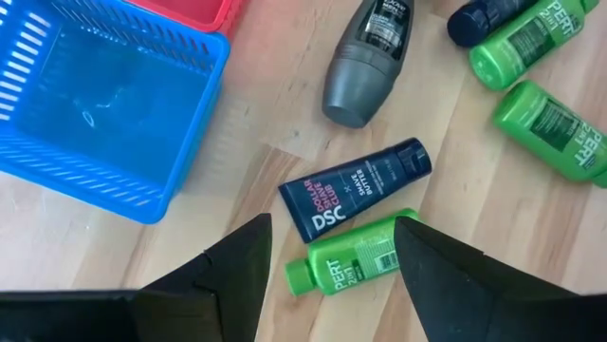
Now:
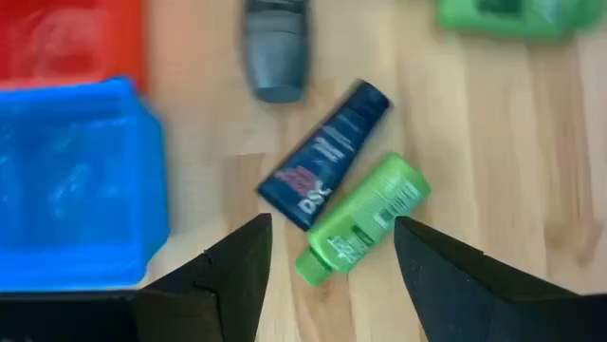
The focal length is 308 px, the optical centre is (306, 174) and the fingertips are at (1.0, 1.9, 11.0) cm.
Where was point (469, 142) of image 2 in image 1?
[473, 232]
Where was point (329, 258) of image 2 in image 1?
[319, 276]
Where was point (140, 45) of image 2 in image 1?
[238, 11]
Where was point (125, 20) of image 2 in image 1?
out of view
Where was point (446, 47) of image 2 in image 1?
[490, 143]
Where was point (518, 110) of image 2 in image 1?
[522, 222]
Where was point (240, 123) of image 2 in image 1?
[291, 123]
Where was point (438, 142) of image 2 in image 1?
[449, 219]
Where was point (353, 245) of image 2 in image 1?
[345, 274]
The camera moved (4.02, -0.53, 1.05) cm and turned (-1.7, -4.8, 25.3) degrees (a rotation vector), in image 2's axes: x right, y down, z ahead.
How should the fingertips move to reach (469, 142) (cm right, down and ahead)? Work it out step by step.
Match in image 1: (473, 232)
Lens distortion: small
Corrected for the turn = (473, 232) rotated by (1.7, 4.8, -25.3) degrees = (514, 139)
Shift in x = 514 − 469 = 45 px
Pixels from centre = 514 − 306 = 208 px
Depth = (focal length × move right − pixels from centre × move ahead) ÷ shift = (308 × 4.02 − 208 × 1.05) ÷ 45 = (1238.16 − 218.4) ÷ 45 = 1019.76 ÷ 45 = 22.7 cm
Right of the camera ≈ 12.2 cm
Down from the camera ≈ -2.3 cm
From the fingertips = (right, down, depth) − fingertips = (12.2, -2.3, 22.7) − (1.0, 1.9, 11.0) = (11.2, -4.2, 11.7) cm
Between the fingers? no
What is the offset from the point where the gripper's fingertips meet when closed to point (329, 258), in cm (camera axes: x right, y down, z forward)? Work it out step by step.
Match in image 1: (319, 276)
Lens distortion: small
Corrected for the turn = (319, 276) rotated by (1.7, 4.8, -25.3) degrees = (385, 247)
Shift in x = 385 − 329 = 56 px
Pixels from centre = 385 − 306 = 79 px
Depth = (focal length × move right − pixels from centre × move ahead) ÷ shift = (308 × 4.02 − 79 × 1.05) ÷ 56 = (1238.16 − 82.95) ÷ 56 = 1155.21 ÷ 56 = 20.6 cm
Right of the camera = (x − centre x) × depth ÷ focal length = (329 − 306) × 20.6 ÷ 308 = 1.5 cm
Down from the camera = (y − centre y) × depth ÷ focal length = (258 − 174) × 20.6 ÷ 308 = 5.6 cm
From the fingertips = (right, down, depth) − fingertips = (1.5, 5.6, 20.6) − (1.0, 1.9, 11.0) = (0.5, 3.7, 9.6) cm
Between the fingers? no
